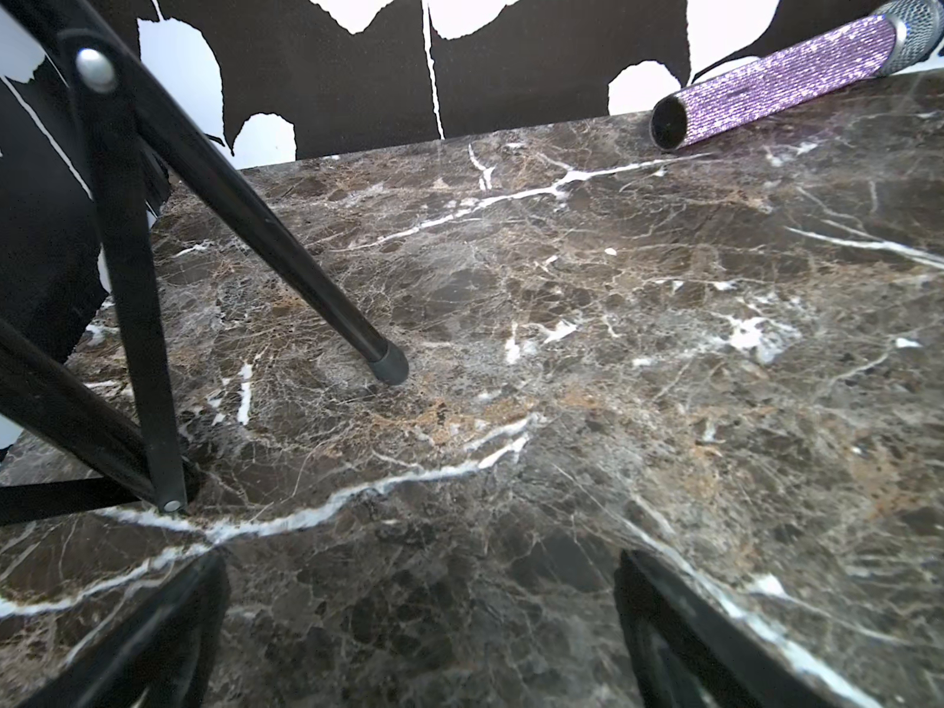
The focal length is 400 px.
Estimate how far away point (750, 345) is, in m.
0.20
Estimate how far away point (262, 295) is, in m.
0.27
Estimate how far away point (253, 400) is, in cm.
21.3
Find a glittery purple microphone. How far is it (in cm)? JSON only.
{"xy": [777, 80], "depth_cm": 29.4}
